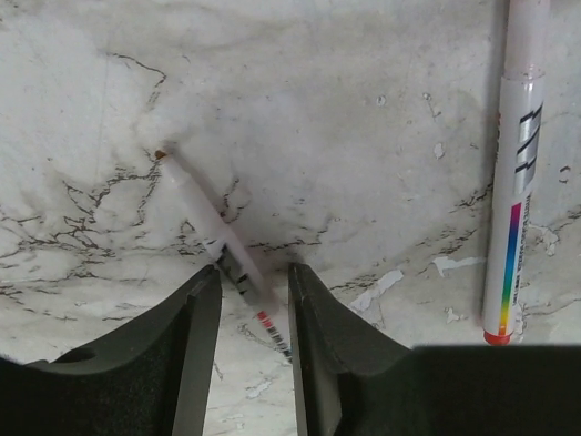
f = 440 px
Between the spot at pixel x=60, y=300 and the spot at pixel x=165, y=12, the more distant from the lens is the spot at pixel x=60, y=300.
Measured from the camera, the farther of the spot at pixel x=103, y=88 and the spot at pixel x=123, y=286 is the spot at pixel x=123, y=286.
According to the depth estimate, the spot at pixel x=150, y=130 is 4.7 inches from the camera.
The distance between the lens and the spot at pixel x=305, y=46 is 4.3 inches.
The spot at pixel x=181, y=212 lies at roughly 5.4 inches from the camera.
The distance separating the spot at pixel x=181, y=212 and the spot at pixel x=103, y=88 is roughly 1.7 inches.
